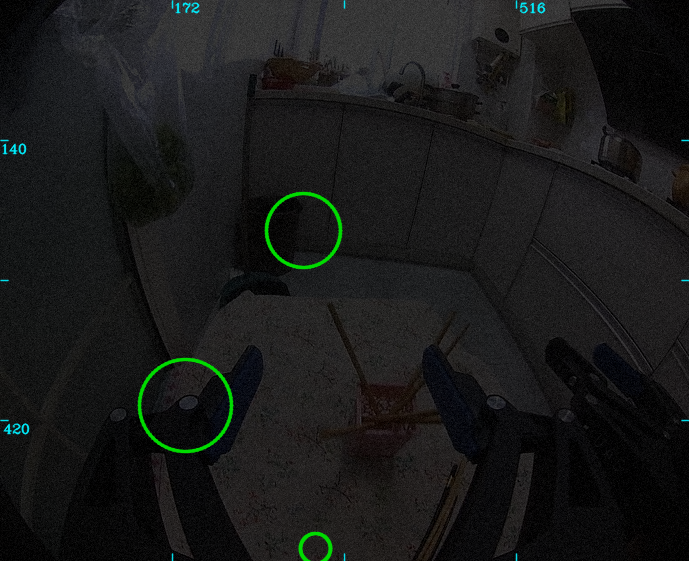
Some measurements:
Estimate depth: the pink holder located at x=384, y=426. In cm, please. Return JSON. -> {"answer_cm": 28.6}
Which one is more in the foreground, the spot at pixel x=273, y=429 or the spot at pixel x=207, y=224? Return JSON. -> {"answer": "spot at pixel x=273, y=429"}
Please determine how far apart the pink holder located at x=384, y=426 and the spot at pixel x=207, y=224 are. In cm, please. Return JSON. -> {"answer_cm": 79.1}
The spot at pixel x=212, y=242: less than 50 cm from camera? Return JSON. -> {"answer": false}
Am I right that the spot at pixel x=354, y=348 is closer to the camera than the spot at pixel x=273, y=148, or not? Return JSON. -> {"answer": true}
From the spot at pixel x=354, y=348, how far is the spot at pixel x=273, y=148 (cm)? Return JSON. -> {"answer_cm": 95.7}
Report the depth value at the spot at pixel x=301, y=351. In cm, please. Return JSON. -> {"answer_cm": 47.1}
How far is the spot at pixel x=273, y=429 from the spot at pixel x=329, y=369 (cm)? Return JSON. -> {"answer_cm": 14.5}
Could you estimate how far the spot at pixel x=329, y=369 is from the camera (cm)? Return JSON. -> {"answer_cm": 44.1}
